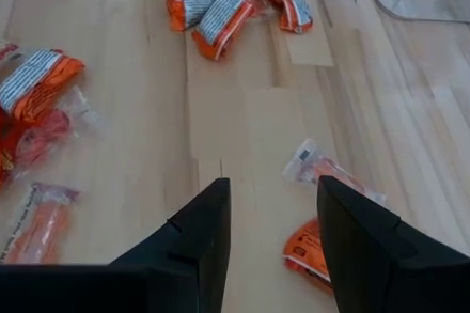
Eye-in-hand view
hand move to the orange packet near 309,252 (inches): right: 1.4, down: 3.5, forward: 3.1
